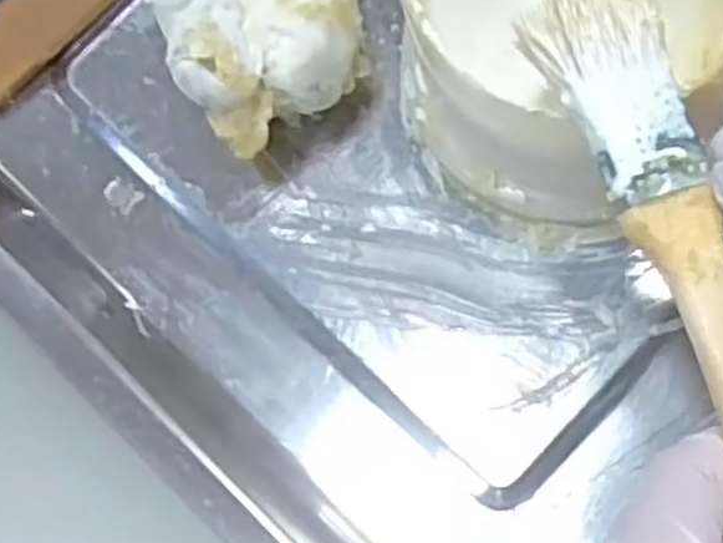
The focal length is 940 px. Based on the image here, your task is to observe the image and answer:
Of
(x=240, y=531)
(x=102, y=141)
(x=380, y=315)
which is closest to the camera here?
(x=240, y=531)

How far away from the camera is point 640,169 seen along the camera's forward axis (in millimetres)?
185

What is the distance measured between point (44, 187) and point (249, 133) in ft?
0.240

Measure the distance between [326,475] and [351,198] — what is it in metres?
0.078

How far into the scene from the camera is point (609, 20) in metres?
0.192

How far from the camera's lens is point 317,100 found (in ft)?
0.843

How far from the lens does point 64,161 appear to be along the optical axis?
29.4 centimetres

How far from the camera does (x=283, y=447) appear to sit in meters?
0.254

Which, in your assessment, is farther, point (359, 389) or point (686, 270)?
point (359, 389)

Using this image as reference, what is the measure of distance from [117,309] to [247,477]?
62 millimetres

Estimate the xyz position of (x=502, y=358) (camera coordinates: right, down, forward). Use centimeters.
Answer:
(3.8, 2.3, 25.1)

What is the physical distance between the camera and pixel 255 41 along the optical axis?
0.254 metres

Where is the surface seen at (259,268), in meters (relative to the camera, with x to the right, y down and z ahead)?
(-0.028, 0.000, 0.273)

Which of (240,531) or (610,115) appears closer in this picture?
(610,115)

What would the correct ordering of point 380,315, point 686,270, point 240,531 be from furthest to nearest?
point 380,315 → point 240,531 → point 686,270

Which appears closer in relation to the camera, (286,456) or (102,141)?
(286,456)

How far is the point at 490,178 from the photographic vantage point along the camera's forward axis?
0.817 ft

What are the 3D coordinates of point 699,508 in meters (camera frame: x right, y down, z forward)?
(0.062, 0.043, 0.164)

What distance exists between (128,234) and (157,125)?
0.110 ft

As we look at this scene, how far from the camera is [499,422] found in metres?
0.249

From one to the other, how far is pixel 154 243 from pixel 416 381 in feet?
0.283

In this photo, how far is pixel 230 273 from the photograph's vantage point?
0.905ft

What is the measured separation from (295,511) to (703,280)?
0.122 m
